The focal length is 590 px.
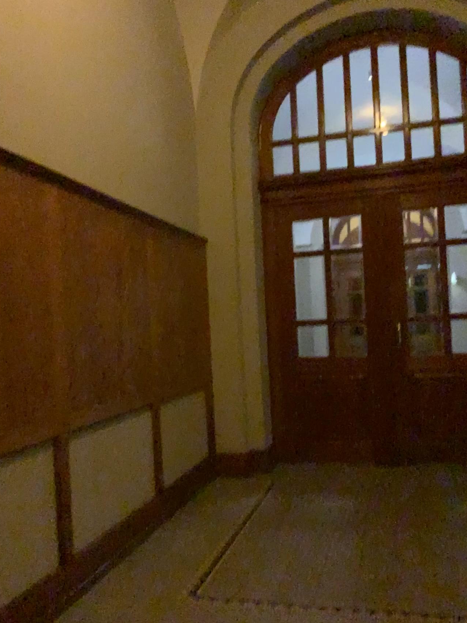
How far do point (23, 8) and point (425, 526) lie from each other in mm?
3917

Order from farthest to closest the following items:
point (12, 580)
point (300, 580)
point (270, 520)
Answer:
point (270, 520) → point (300, 580) → point (12, 580)

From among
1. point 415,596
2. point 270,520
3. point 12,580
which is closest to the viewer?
point 12,580

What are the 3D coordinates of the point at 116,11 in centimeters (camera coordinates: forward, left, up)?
(417, 82, 212)

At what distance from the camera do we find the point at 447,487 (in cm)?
480

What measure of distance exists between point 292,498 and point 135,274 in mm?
2196

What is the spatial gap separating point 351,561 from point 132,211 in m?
2.65

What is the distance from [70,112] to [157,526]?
2.80 metres

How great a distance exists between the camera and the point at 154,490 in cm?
424

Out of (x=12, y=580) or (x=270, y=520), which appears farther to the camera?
(x=270, y=520)

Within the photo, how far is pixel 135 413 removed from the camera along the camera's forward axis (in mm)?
3988

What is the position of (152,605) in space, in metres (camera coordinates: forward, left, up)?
(2.97, 0.41, -1.50)

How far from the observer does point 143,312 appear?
4156 millimetres

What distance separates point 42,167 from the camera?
306 centimetres

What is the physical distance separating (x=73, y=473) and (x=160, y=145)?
9.11ft

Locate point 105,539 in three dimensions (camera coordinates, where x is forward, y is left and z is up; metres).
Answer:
(3.50, 0.77, -1.37)

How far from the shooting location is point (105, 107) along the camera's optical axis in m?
3.85

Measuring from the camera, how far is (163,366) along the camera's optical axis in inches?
175

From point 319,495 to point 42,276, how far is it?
9.66ft

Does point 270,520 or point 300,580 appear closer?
point 300,580

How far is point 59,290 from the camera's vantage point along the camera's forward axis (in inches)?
123

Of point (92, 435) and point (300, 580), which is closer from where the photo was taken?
point (300, 580)

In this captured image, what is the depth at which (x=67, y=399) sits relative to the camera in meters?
3.14
